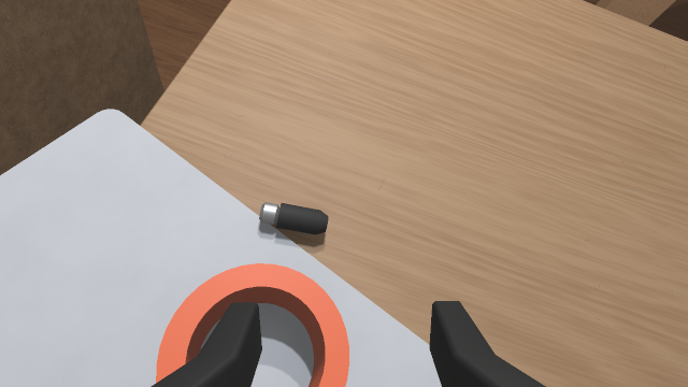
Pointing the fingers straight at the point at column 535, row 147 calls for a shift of 0.20 m to the right and 0.01 m up.
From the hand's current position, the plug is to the left.
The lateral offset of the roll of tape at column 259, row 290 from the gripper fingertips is 0.05 m to the left.
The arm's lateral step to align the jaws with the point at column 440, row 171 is 0.09 m to the right.
